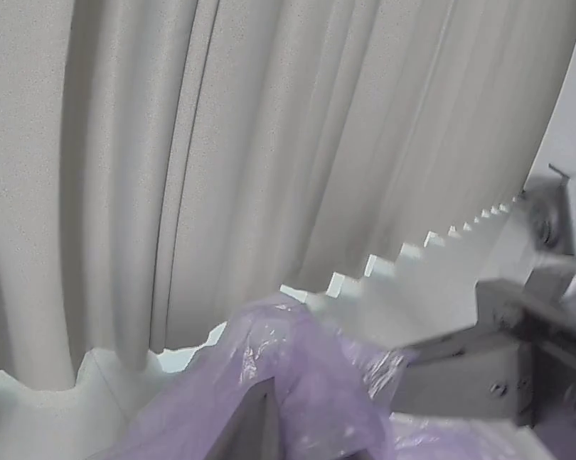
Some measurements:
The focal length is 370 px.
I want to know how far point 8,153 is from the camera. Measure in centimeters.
36.2 cm
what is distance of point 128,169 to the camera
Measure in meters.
0.470 m
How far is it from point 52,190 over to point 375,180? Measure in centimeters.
74.1 cm
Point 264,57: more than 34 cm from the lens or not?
Yes
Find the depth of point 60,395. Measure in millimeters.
563 mm
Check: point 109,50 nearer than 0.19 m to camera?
No
